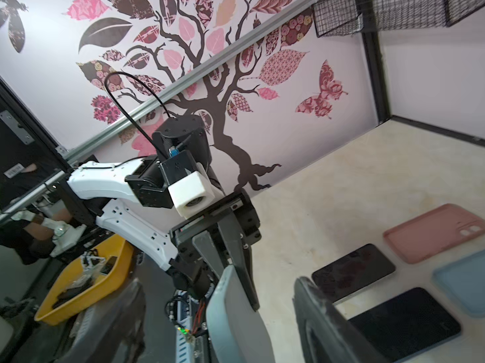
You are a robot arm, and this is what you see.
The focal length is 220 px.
> A vertical line starts at the photo's centre and slides sideways. To cross the phone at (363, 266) before reaching a side edge, which way should it slide, left or right?
right
> If an object sitting exactly at the photo's centre swapped places with the phone, which way would the phone move, left or right?
left
